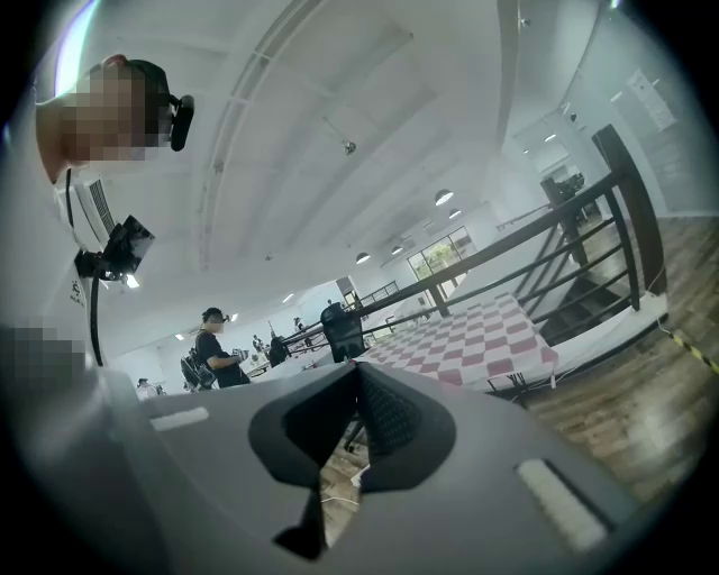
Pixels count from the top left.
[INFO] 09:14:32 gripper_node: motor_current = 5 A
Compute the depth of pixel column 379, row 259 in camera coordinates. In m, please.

about 6.37 m

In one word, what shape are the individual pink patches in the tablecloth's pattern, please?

Square

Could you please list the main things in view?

In view are a gripper, a table with a checkered cloth, a dark railing, a black chair, hanging lamps, a window and some people wearing headgear.

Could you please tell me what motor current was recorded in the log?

The log recorded a motor current of 5 A.

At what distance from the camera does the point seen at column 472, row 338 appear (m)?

about 0.69 m

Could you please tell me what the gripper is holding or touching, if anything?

The gripper doesn't appear to be holding anything, as there is just an open gap between its jaws.

